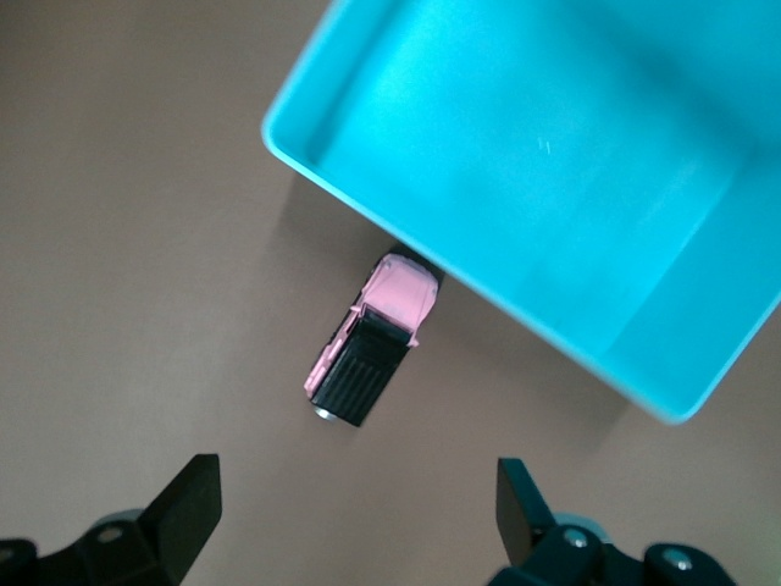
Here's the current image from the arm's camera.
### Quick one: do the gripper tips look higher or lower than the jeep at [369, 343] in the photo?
lower

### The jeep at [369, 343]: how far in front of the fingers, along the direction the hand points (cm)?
17.6

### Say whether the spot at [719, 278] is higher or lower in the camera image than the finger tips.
higher

